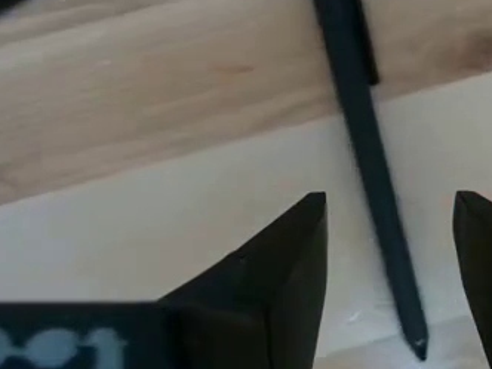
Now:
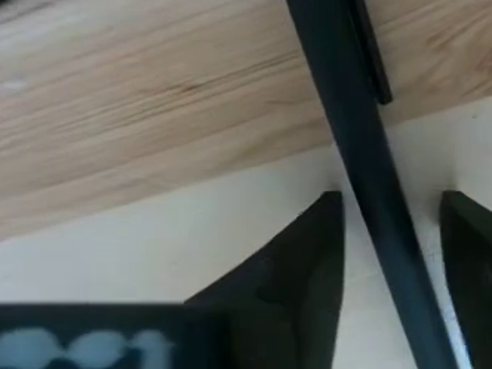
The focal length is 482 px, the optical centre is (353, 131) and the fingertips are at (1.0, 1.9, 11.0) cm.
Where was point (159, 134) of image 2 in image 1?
[212, 103]
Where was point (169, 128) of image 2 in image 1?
[221, 98]
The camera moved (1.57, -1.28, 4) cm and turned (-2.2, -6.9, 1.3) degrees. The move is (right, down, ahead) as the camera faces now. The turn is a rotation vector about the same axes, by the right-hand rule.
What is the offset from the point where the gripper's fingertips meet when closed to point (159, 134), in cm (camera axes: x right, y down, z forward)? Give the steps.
Same point in image 1: (212, 103)
Lens distortion: small
Without the rotation = (212, 103) rotated by (2.2, 6.9, -1.3) degrees = (272, 88)
Shift in x = 272 − 159 = 113 px
Pixels from centre = 272 − 353 = -81 px
Depth = (focal length × move right − pixels from centre × move ahead) / shift = (482 × 1.57 − (-81) × 4) / 113 = (756.74 − (-324)) / 113 = 1080.74 / 113 = 9.6 cm
Right of the camera = (x − centre x) × depth / focal length = (159 − 353) × 9.6 / 482 = -3.9 cm
Down from the camera = (y − centre y) × depth / focal length = (134 − 131) × 9.6 / 482 = 0.1 cm
Offset = (right, down, depth) − fingertips = (-3.9, 0.1, 9.6) − (1.0, 1.9, 11.0) = (-4.9, -1.8, -1.4) cm
Between the fingers? no
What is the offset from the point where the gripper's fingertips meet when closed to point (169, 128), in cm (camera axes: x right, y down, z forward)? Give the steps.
Same point in image 1: (221, 98)
Lens distortion: small
Without the rotation = (221, 98) rotated by (2.2, 6.9, -1.3) degrees = (280, 83)
Shift in x = 280 − 169 = 111 px
Pixels from centre = 280 − 353 = -73 px
Depth = (focal length × move right − pixels from centre × move ahead) / shift = (482 × 1.57 − (-73) × 4) / 111 = (756.74 − (-292)) / 111 = 1048.74 / 111 = 9.4 cm
Right of the camera = (x − centre x) × depth / focal length = (169 − 353) × 9.4 / 482 = -3.6 cm
Down from the camera = (y − centre y) × depth / focal length = (128 − 131) × 9.4 / 482 = -0.1 cm
Offset = (right, down, depth) − fingertips = (-3.6, -0.1, 9.4) − (1.0, 1.9, 11.0) = (-4.6, -2.0, -1.6) cm
Between the fingers? no
